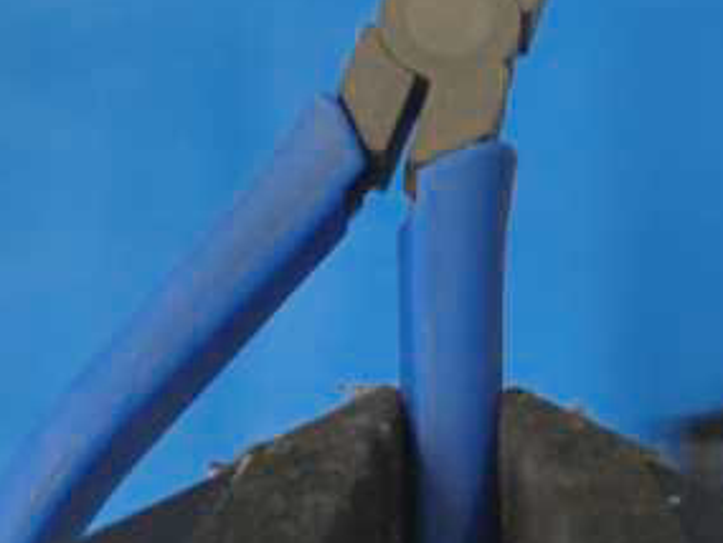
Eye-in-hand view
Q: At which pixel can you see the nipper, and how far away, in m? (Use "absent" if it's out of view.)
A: [440, 176], 0.140 meters
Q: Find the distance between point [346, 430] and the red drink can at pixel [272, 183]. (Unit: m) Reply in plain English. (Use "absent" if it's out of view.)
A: absent
